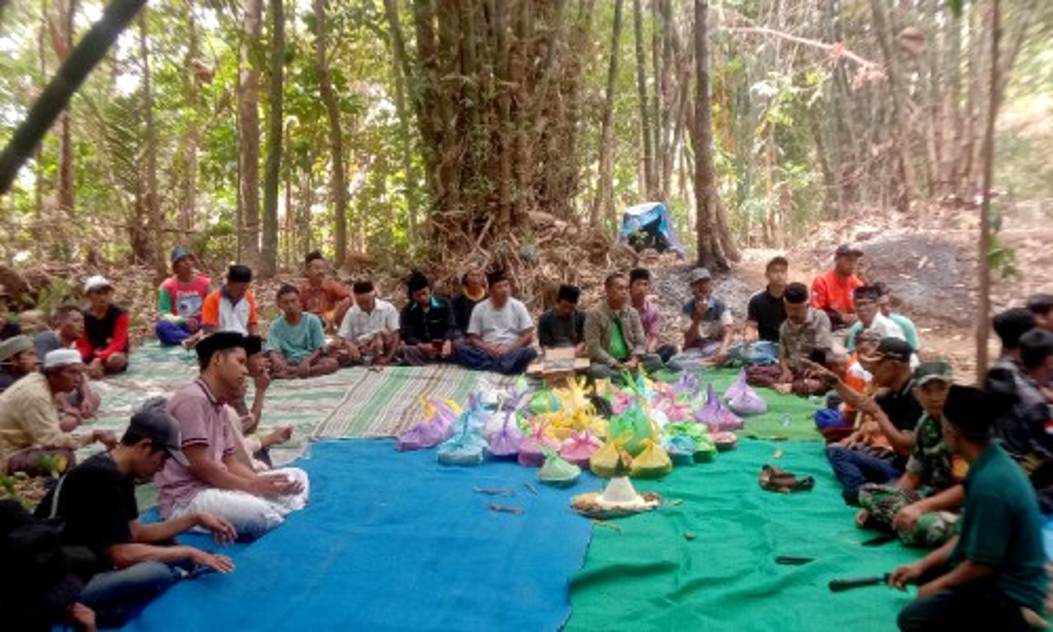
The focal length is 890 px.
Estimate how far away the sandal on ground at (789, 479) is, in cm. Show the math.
Edges: (758, 474), (812, 488)
Physical size: about 27.0 cm
Apparent size = sqrt((812 - 758)^2 + (488 - 474)^2) = 56 px
Depth = focal length * physical size / apparent size = 890 * 27.0 / 56 = 429.1 cm
